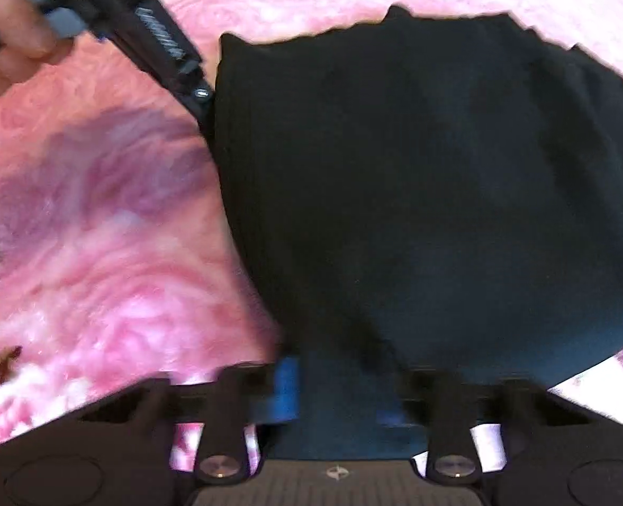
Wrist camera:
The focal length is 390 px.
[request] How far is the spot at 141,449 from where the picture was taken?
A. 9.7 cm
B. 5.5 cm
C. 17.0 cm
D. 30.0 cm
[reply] B
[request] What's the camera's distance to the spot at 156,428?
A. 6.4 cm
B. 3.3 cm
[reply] A
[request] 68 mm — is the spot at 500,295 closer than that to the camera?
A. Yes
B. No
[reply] B
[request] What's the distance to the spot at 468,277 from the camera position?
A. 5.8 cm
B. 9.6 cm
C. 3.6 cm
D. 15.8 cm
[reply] D
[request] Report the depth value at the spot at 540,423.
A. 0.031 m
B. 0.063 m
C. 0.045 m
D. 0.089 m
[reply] B
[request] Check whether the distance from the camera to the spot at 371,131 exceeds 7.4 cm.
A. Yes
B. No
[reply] A
